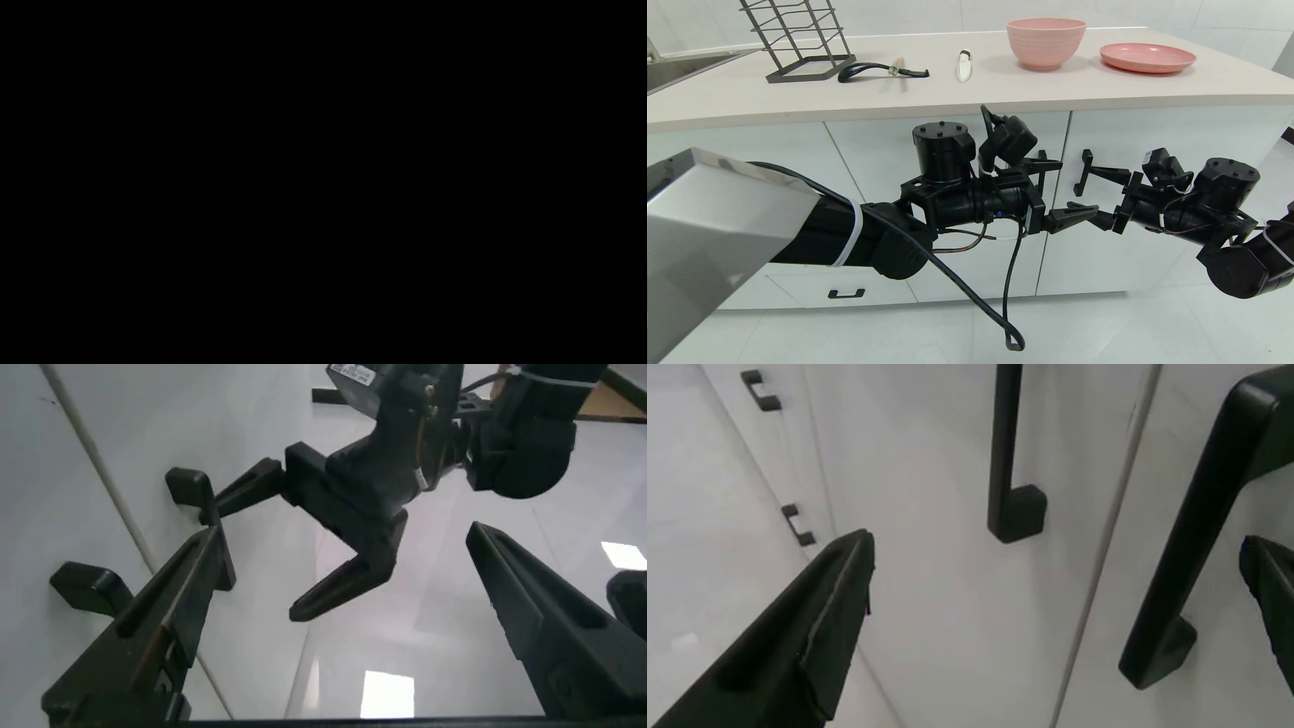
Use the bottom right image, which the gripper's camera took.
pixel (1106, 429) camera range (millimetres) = 154
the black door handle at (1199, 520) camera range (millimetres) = 104
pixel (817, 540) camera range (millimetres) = 741
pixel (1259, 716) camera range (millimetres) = 131
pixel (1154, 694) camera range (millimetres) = 170
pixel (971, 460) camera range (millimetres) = 243
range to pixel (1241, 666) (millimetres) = 133
